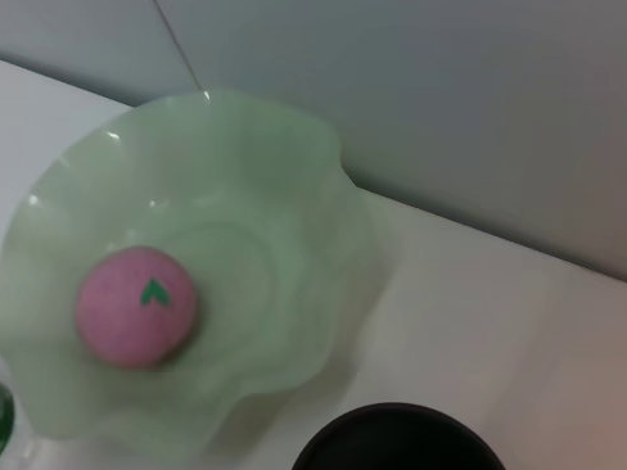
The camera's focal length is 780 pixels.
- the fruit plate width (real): 20.4 cm
